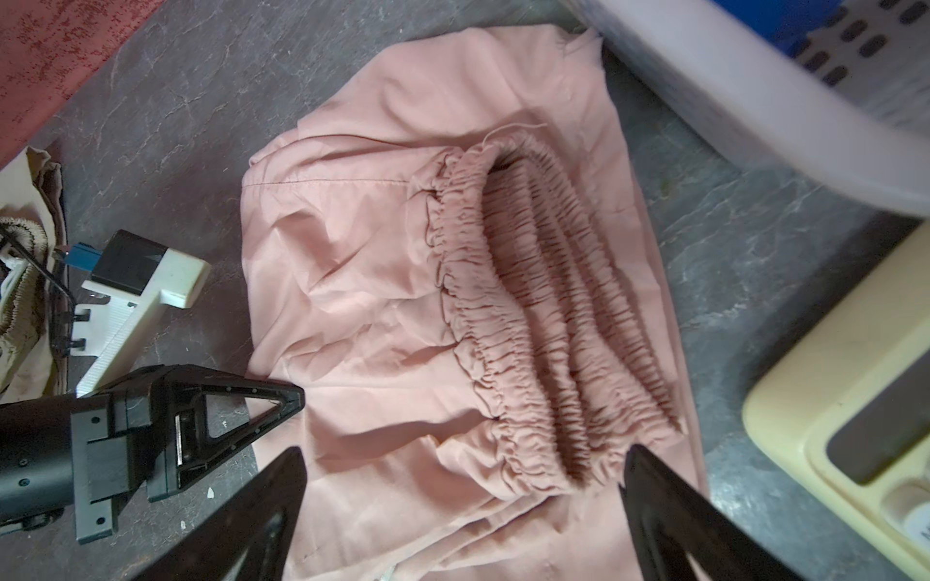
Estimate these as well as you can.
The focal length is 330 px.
Query: Horizontally in the image, is the cloth at <460, 305> on the left or the right of the white perforated basket at <828, 114>?
Result: Left
Query: camera-relative depth of the cloth at <460, 305> versus the white perforated basket at <828, 114>: farther or closer?
Result: Farther
Query: The cloth at <460, 305> is the goal: which vertical direction on screen gets the white perforated basket at <828, 114> there?
Result: Down
